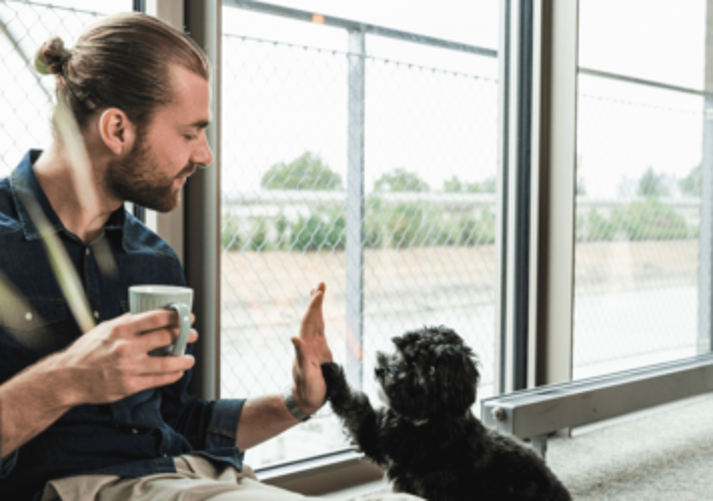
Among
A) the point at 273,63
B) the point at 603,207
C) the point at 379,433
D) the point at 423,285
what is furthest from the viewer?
the point at 603,207

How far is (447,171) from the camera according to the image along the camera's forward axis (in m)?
2.85

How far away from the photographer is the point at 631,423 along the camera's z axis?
3.16 metres

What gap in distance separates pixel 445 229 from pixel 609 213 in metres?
0.78

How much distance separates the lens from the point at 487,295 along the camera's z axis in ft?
9.54

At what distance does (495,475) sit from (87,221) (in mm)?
754

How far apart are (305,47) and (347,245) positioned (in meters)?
0.52

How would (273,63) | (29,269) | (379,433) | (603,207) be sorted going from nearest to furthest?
(29,269) → (379,433) → (273,63) → (603,207)

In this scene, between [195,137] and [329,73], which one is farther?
[329,73]

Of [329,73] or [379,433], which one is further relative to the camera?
[329,73]

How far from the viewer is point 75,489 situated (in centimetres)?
129

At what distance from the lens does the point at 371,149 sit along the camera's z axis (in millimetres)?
2668

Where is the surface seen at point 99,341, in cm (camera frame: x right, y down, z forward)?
(-30, 11, 115)

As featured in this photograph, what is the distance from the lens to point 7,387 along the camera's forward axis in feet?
3.88

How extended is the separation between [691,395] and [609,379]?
353mm

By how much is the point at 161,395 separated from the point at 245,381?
706 millimetres

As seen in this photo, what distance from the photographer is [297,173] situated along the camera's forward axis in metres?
2.41

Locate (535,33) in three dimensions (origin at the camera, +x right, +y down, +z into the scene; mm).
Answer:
(510, -621, 2922)

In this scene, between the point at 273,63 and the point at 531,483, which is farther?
the point at 273,63

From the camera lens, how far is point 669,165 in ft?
12.1

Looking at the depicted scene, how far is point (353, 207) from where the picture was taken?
8.53ft

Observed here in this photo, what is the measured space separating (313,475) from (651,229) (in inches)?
74.6

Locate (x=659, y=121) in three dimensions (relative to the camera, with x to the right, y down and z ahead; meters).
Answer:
(1.06, -0.45, 3.58)
